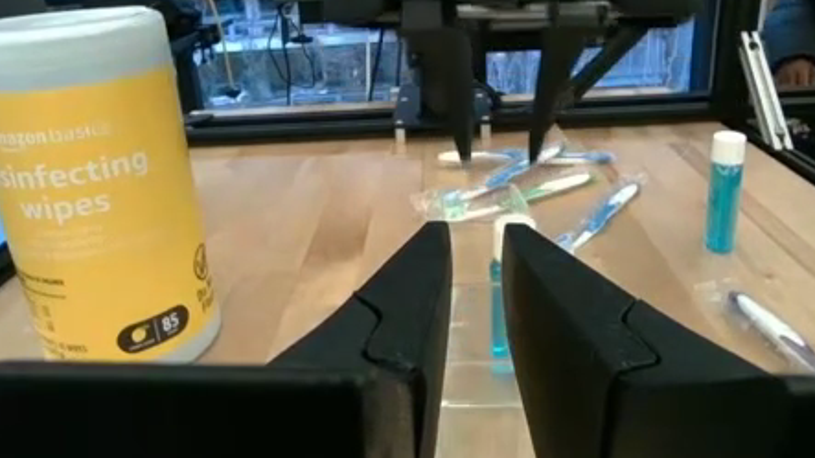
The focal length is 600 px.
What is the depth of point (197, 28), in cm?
231.6
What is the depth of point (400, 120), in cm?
76.3
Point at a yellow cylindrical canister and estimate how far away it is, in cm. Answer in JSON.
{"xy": [63, 72], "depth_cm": 28.9}
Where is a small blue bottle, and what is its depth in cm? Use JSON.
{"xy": [729, 146], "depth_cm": 43.9}
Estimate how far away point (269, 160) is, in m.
0.723
